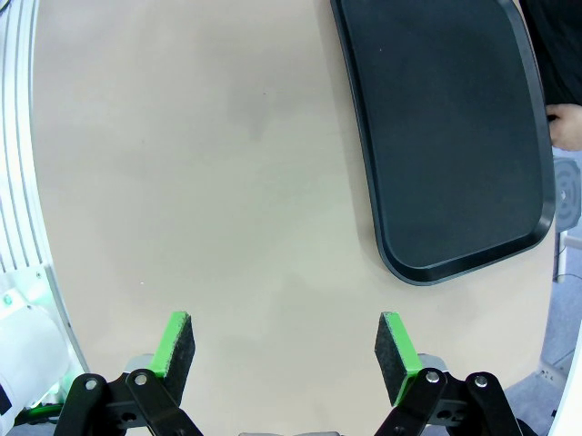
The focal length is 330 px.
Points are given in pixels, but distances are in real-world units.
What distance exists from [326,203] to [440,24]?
238 mm

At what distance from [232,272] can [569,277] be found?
6.775ft

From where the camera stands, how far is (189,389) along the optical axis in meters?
0.305

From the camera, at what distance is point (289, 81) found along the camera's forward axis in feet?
0.908

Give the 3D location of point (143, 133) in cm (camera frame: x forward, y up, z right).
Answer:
(26.5, 8.1, -13.3)

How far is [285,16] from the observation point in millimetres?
267

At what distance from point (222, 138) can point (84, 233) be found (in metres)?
0.161

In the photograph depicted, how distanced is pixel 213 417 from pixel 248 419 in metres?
0.039

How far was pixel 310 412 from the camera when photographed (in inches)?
12.91

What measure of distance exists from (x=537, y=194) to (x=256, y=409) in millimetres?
421

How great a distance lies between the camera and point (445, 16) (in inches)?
11.15

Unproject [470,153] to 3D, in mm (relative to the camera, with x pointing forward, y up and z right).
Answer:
(308, 76, 189)

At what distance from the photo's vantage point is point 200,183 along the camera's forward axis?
27.9 cm

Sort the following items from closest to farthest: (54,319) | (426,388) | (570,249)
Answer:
(426,388) → (54,319) → (570,249)

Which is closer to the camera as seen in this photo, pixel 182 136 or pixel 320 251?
pixel 182 136

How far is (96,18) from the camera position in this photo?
0.784 ft

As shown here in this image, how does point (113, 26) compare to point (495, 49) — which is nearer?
point (113, 26)

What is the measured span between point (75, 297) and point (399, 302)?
333 mm

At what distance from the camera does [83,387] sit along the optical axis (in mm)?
75

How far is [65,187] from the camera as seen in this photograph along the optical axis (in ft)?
0.854

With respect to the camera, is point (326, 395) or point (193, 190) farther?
point (326, 395)

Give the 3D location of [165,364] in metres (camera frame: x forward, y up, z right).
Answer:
(0.093, -0.044, -0.040)

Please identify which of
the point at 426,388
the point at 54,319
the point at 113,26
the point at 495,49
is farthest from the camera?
the point at 54,319
